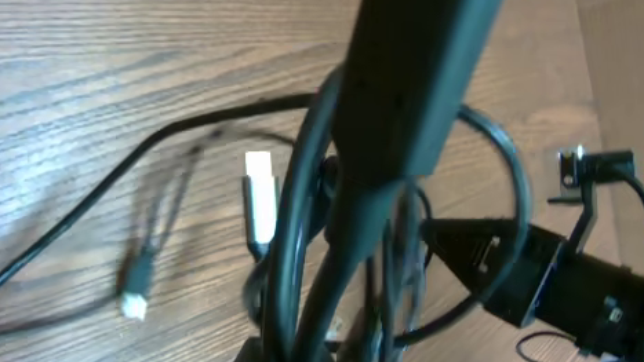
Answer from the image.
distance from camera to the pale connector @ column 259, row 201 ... 359 mm
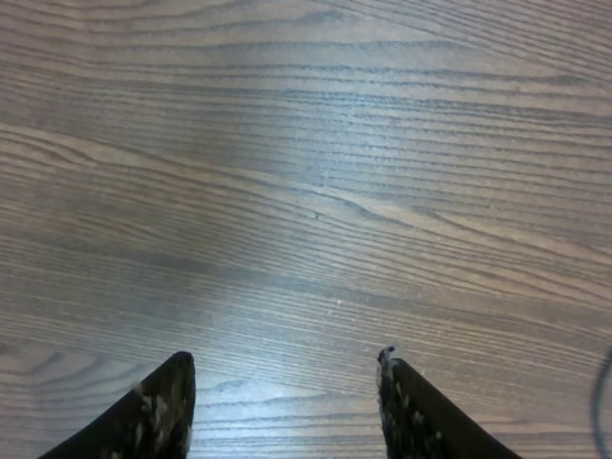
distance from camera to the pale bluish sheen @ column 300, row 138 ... 294 mm
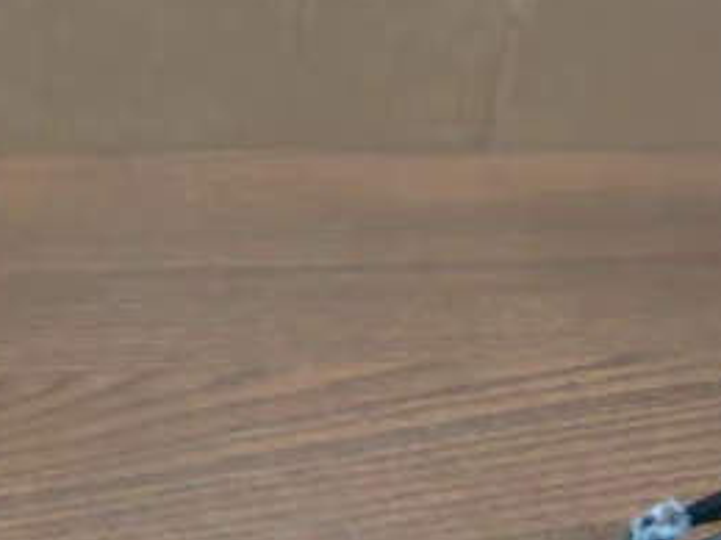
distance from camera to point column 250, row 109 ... 617 mm
